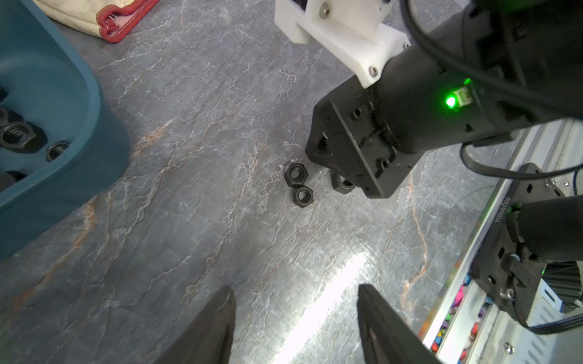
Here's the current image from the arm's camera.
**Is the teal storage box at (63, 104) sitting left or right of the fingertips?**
Left for the teal storage box at (63, 104).

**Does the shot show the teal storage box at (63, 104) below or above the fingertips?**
In the shot, the teal storage box at (63, 104) is above the fingertips.

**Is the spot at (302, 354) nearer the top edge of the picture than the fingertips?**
No.

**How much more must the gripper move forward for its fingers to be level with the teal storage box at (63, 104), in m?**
0.123 metres.

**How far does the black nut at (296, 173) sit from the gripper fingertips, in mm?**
roughly 125 millimetres

